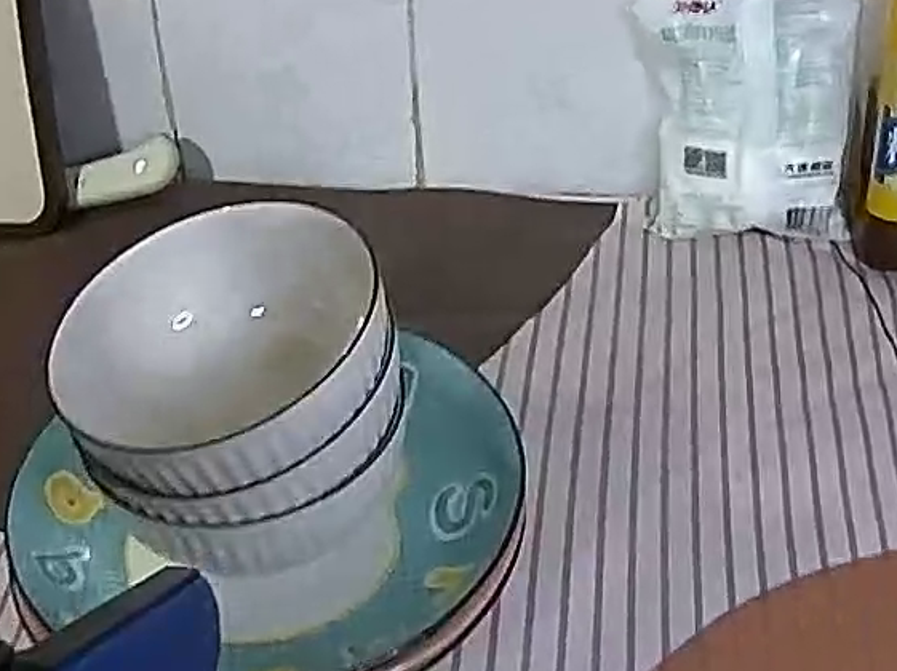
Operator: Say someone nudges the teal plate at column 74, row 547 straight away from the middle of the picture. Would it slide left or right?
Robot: Left
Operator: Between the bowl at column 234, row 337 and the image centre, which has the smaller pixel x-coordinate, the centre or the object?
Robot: The object
